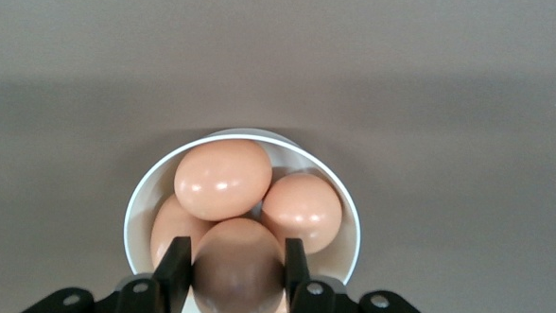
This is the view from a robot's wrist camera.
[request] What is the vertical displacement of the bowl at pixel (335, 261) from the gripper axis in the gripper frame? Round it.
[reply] 2 centimetres down
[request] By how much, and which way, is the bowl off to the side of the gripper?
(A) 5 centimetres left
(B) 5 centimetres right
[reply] B
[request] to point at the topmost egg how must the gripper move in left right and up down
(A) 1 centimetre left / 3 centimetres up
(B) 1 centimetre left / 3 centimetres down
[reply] A
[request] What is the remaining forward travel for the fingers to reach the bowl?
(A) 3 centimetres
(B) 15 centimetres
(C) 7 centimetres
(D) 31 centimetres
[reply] A
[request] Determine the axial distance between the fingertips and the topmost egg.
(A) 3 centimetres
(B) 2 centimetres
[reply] B
